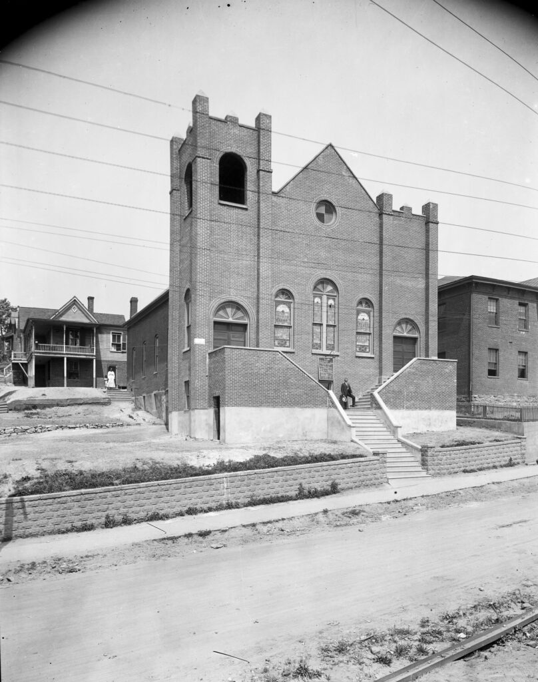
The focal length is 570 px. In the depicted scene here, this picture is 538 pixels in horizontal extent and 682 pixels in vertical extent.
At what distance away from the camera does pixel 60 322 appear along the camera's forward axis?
44.4 meters

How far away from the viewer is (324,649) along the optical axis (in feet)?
20.4

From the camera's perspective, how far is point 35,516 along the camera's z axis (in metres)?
11.7

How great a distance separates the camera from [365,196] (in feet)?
89.1

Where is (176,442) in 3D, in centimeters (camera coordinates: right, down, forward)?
(-335, 369, 2067)

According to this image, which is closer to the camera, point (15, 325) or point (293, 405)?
point (293, 405)

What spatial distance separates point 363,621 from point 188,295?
18789 millimetres

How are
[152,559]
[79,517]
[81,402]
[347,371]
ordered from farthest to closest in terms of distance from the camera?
[81,402] → [347,371] → [79,517] → [152,559]

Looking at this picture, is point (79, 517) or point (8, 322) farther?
point (8, 322)

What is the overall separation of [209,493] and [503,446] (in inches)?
501

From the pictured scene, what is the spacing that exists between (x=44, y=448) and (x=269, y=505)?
7.52 meters

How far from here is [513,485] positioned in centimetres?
1794

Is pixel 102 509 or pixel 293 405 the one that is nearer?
pixel 102 509

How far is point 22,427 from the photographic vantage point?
26922 mm

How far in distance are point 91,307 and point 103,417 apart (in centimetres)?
2188

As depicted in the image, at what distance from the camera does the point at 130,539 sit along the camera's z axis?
449 inches

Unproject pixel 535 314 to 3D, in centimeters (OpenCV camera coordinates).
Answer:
(1733, -171, 3709)

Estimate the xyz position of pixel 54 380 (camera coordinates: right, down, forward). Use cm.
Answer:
(-1742, 321, 4619)

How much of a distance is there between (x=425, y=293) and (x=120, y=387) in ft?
91.6

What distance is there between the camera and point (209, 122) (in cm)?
2361

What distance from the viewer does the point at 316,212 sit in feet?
84.8

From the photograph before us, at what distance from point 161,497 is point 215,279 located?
465 inches

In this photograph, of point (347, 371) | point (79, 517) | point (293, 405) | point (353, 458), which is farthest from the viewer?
point (347, 371)
